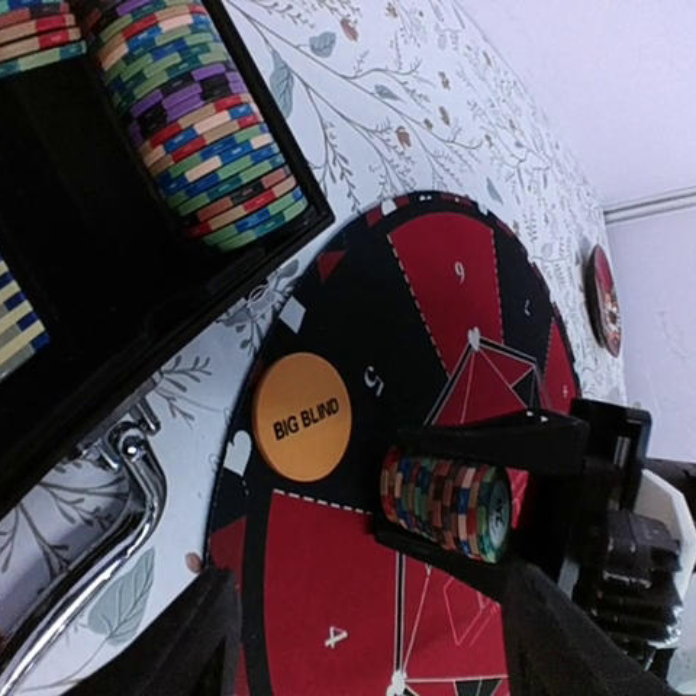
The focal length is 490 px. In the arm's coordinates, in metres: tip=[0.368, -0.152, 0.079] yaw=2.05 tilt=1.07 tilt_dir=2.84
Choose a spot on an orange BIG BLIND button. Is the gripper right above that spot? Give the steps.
Orange BIG BLIND button: at (302, 419)
Where the gripper would land: (181, 540)
Gap right in the image ≈ 0.047 m
Gap up in the image ≈ 0.042 m
Image right, in the arm's axes = (cos(yaw), sin(yaw)) = (cos(2.05), sin(2.05)) = (-0.461, 0.887)
Image up, in the arm's axes = (-sin(yaw), cos(yaw)) = (-0.887, -0.461)
Move = gap right × image right + gap up × image up = 0.047 × (-0.461, 0.887) + 0.042 × (-0.887, -0.461) = (-0.059, 0.022) m
New position = tip + move = (0.368, -0.152) + (-0.059, 0.022) = (0.309, -0.130) m
Length of the move = √((-0.059)² + 0.022²) = 0.063 m
Lined up (within 0.02 m)? 0.063 ≥ 0.02, so no
